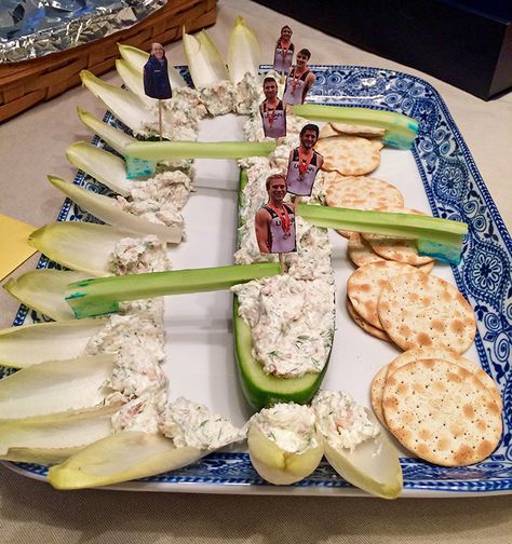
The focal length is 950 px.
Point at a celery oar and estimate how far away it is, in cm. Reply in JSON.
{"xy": [158, 286], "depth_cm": 60.0}
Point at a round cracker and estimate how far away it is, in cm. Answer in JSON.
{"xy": [442, 412], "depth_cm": 57.4}
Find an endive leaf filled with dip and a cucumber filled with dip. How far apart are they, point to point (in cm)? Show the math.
Endive leaf filled with dip: at (147, 447), depth: about 53.0 cm
Cucumber filled with dip: at (301, 347), depth: about 57.0 cm
Difference in the image plane: about 10.3 cm
Depth difference = 57.0 - 53.0 = 4.0 cm
Straight-line distance = sqrt(difference in the image plane^2 + depth difference^2) = sqrt(10.3^2 + 4.0^2) = 11.0 cm
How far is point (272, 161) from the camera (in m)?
0.71
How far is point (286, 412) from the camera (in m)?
0.53
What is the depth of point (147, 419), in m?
0.55
